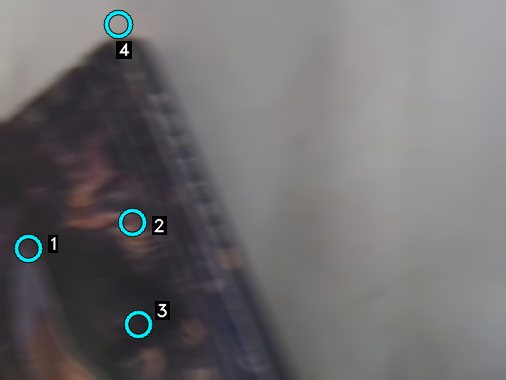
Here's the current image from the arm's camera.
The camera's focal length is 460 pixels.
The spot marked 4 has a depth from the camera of 10.7 cm.
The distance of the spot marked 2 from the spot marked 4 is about 4.5 cm.
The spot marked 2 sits 9.5 cm from the camera.
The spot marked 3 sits 9.6 cm from the camera.
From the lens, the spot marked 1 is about 10.6 cm away.
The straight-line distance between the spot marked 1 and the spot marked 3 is 3.5 cm.
